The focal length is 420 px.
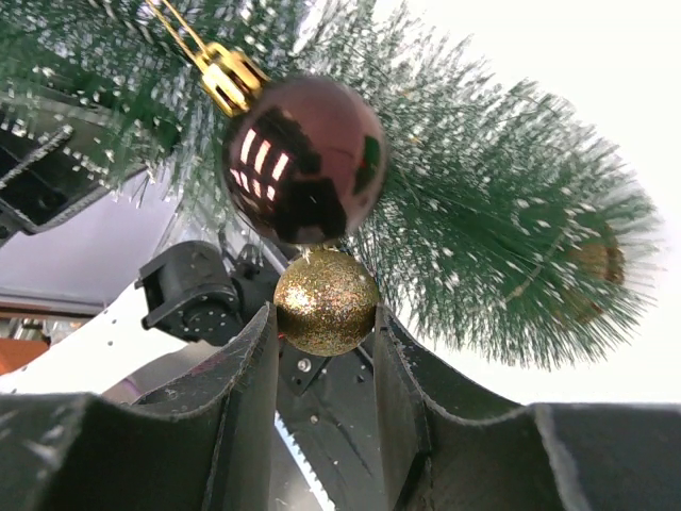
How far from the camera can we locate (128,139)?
146mm

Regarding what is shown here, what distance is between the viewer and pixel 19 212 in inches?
6.57

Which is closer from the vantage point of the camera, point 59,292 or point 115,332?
point 115,332

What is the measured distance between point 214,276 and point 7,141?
0.753 feet

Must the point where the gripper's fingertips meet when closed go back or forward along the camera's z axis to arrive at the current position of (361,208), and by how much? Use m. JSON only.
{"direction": "back", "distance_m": 0.057}

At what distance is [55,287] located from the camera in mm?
651

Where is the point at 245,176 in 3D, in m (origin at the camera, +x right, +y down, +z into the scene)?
(-0.020, -0.018, 0.089)

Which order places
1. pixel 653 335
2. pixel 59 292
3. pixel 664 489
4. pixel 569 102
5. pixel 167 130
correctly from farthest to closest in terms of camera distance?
pixel 59 292
pixel 569 102
pixel 653 335
pixel 167 130
pixel 664 489

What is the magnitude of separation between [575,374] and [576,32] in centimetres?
25.8

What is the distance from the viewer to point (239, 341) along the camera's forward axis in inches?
4.23

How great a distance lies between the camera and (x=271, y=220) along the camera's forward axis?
91mm

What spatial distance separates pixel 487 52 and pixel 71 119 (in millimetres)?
344

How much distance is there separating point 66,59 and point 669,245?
0.327 m

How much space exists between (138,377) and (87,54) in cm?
60.5

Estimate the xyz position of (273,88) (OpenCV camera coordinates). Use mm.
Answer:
(-14, -37, 89)

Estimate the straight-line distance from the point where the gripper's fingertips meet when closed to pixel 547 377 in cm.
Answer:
21.5

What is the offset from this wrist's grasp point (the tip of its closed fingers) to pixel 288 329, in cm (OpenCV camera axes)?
(-1.4, 0.4, -0.8)

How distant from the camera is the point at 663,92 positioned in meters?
0.275

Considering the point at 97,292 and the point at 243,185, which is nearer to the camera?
the point at 243,185

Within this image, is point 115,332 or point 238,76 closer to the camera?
point 238,76

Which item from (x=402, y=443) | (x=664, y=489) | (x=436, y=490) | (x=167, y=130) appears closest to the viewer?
(x=664, y=489)

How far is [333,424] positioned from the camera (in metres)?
0.396

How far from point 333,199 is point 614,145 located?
0.284 metres

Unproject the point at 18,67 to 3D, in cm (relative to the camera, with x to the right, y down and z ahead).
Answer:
(-10.7, -6.4, 13.7)

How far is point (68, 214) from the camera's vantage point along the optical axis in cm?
17.0

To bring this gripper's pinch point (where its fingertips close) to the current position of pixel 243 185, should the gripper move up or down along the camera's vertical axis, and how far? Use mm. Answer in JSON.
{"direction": "up", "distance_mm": 36}

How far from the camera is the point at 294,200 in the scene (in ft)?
0.286
